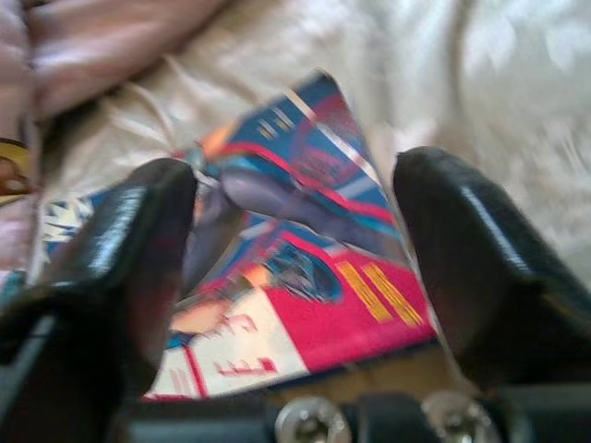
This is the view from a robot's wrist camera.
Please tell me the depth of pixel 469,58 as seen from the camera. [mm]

Approximately 200 millimetres.

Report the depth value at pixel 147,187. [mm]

Approximately 71 millimetres.

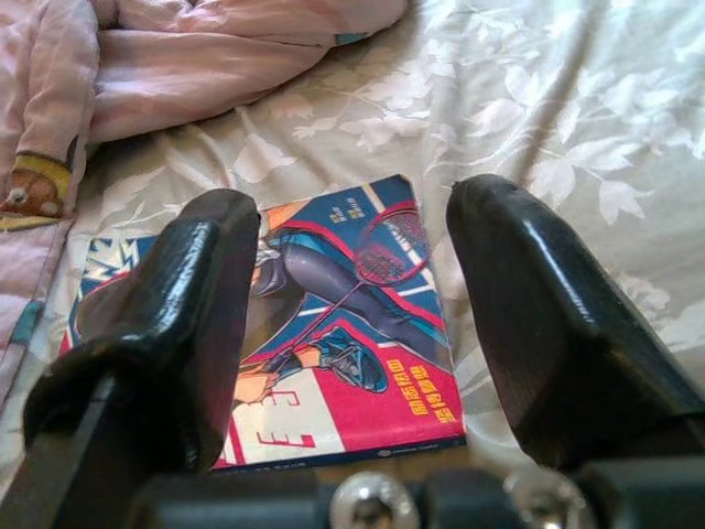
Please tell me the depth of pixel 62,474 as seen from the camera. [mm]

Approximately 51 millimetres.

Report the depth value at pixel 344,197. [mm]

Approximately 265 millimetres.

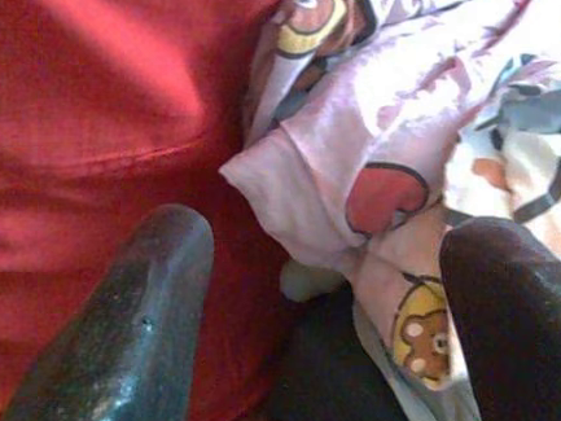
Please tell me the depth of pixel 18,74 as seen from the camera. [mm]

Approximately 210 millimetres.

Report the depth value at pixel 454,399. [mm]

Approximately 382 millimetres.

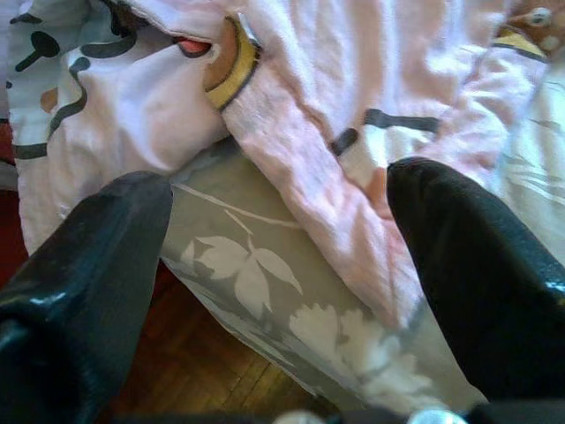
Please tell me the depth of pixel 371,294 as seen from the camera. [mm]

Approximately 182 millimetres.

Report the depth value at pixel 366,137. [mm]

Approximately 213 millimetres.

